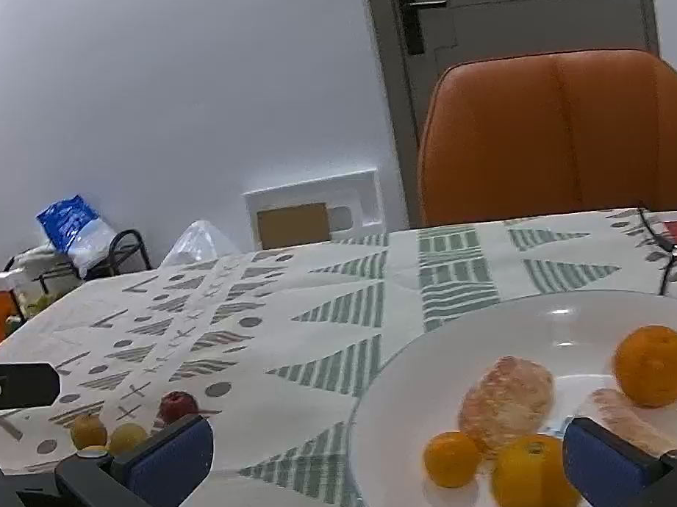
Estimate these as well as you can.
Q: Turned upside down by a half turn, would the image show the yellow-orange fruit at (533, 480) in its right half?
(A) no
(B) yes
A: (A) no
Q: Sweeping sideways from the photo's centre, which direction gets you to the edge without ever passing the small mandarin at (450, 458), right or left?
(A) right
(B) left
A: (B) left
